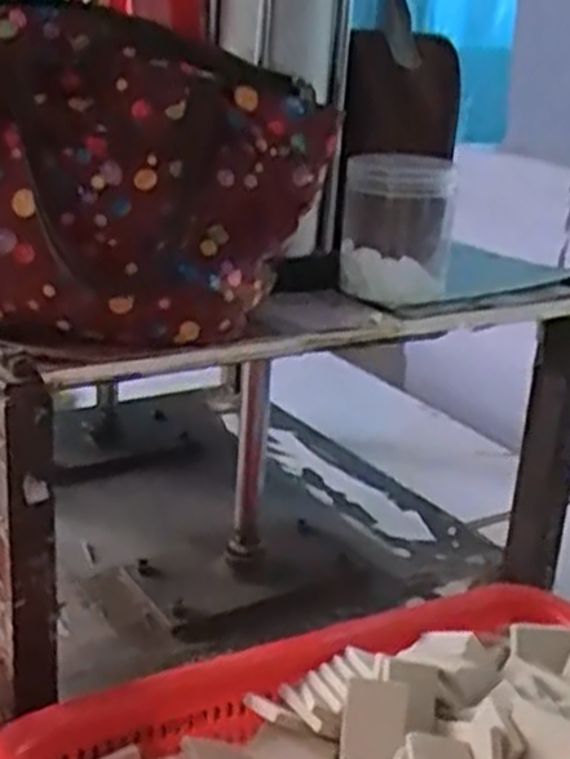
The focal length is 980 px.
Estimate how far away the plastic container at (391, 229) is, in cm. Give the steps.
Endpoints: (397, 153), (397, 305)
Physical size ≈ 11.4 cm
Apparent size = 305 - 153 = 152 px
Distance = focal length × physical size / apparent size = 980 × 11.4 / 152 = 73.5 cm
